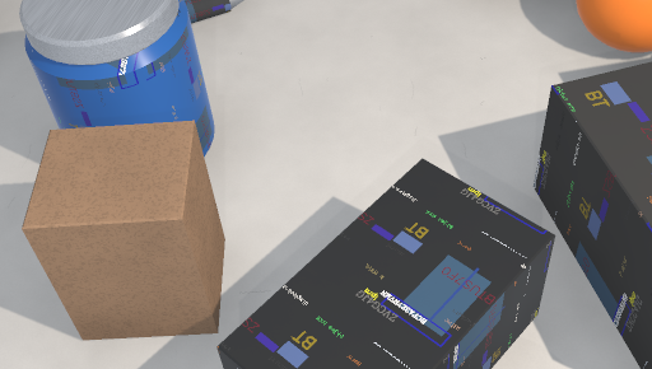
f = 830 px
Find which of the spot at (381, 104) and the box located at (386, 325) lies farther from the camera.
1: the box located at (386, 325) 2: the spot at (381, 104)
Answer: 2
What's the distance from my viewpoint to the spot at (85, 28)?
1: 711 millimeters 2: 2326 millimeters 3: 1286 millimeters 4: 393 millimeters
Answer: 4
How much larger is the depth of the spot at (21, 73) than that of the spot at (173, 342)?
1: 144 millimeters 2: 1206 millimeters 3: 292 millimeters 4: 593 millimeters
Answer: 1
